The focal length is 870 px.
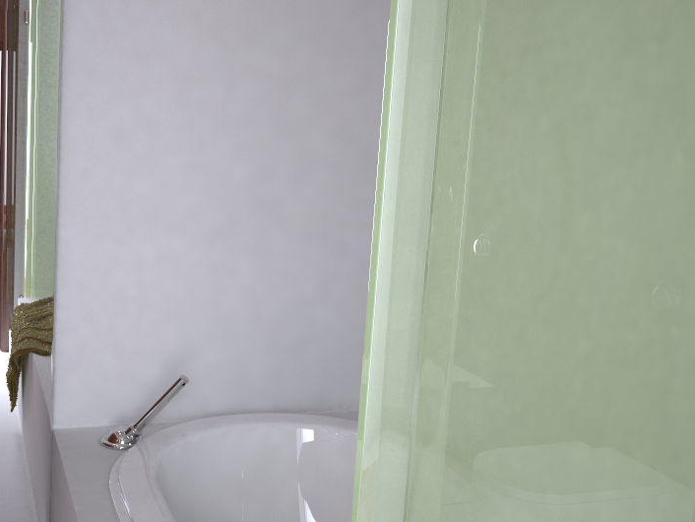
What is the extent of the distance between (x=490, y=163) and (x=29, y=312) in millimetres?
1912

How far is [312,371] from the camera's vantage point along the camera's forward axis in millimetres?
2565

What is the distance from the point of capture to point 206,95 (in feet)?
7.56

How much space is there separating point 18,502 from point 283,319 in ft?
2.83

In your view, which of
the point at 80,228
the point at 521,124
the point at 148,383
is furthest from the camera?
the point at 148,383

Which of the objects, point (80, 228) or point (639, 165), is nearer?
point (639, 165)

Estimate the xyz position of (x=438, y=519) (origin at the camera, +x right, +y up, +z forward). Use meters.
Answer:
(0.06, -0.16, 0.56)

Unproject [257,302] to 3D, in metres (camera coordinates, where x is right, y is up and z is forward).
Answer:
(-0.26, -0.12, 2.46)

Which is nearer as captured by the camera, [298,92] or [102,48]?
[102,48]

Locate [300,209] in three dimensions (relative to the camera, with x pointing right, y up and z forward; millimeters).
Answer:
(-133, 146, 2467)

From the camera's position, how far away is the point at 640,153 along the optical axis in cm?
40

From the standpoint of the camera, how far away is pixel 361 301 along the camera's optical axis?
2.59m

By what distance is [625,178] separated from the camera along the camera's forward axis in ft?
1.34

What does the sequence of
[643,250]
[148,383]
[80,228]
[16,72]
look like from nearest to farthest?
1. [643,250]
2. [16,72]
3. [80,228]
4. [148,383]

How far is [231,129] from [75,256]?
0.54 m

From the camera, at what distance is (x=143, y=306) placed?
2327 millimetres

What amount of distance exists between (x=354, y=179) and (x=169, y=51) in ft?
2.09

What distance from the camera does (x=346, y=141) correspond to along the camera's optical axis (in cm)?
249

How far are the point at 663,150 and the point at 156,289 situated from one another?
206 cm

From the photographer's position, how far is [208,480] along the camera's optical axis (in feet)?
7.43

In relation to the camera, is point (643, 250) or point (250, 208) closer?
point (643, 250)

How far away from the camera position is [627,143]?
408 mm

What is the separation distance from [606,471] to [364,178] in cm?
214
